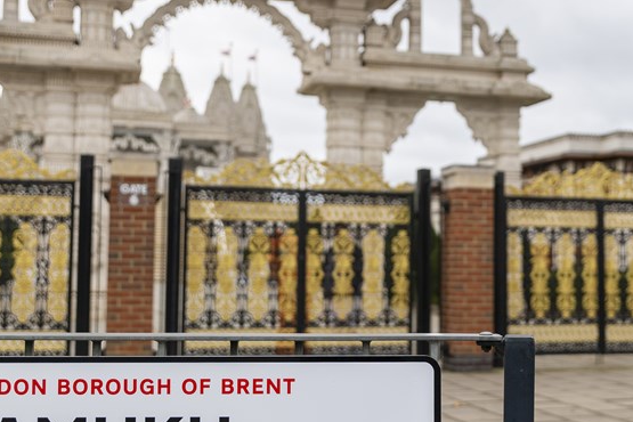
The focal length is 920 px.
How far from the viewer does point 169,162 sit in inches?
439

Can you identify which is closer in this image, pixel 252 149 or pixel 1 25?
pixel 1 25

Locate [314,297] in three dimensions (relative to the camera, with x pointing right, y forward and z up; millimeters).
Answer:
(-14, 11518, -1068)

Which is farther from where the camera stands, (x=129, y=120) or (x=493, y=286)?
(x=129, y=120)

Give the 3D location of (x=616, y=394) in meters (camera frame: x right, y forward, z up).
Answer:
(3.19, 9.56, -1.95)

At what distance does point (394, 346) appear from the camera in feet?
37.5

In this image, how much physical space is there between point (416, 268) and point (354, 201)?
1170 millimetres

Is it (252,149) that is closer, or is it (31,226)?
(31,226)

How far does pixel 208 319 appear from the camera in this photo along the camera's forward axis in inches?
442

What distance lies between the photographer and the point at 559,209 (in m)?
12.1

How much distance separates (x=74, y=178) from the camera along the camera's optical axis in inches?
440

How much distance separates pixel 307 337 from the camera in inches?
91.6

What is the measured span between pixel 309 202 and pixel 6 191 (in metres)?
3.52

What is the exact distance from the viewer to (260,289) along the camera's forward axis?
1142 centimetres

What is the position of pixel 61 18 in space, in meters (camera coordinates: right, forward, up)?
(-5.82, 21.82, 4.42)

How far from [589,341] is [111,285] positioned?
20.3 feet

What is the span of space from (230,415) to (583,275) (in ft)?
34.5

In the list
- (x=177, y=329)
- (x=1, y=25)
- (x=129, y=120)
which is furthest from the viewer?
(x=129, y=120)

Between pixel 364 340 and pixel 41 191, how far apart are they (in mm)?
9213

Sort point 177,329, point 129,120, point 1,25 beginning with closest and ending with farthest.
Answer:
point 177,329 < point 1,25 < point 129,120

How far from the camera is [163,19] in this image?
22015 mm

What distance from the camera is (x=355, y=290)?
1161cm

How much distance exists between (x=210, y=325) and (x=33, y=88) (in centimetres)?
1224
